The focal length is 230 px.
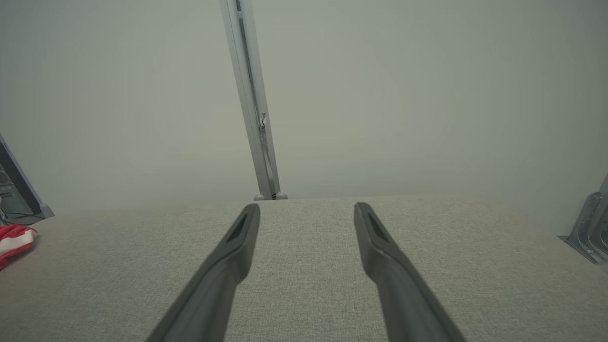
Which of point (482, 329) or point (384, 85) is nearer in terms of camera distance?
point (482, 329)

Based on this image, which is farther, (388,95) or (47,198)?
(47,198)

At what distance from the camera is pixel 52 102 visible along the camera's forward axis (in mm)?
747

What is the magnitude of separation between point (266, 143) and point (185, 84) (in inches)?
11.29

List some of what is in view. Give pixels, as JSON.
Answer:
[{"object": "metal bracket", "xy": [586, 225]}]

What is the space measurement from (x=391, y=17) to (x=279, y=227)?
1.806 ft

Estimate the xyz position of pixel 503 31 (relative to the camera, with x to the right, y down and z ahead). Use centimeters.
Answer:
(47.4, -33.2, 52.3)

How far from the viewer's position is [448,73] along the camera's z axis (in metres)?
0.580

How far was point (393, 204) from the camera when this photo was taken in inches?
16.86

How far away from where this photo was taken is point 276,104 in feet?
2.227

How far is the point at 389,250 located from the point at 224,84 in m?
0.690

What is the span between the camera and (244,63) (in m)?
0.641

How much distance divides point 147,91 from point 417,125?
2.610ft

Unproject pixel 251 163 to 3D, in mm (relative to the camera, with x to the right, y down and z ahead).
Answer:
(-163, -26, 756)

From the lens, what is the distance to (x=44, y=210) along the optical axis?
3.137 feet

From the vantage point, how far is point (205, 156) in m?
0.766

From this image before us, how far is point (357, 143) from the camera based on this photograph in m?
0.690

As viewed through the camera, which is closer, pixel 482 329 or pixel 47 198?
pixel 482 329
